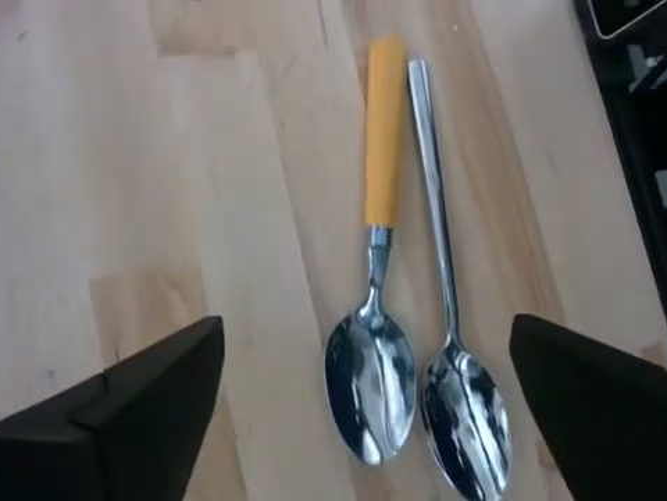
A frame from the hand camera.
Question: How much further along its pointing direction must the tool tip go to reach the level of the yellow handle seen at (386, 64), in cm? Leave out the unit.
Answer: 14.1

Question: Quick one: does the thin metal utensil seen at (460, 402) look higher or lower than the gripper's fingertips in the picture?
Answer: Lower.

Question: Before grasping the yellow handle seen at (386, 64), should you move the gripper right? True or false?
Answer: True.

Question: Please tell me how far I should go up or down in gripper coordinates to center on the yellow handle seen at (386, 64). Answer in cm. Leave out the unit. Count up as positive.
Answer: 6.8

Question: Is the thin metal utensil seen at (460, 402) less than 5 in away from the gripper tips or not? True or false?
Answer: True.

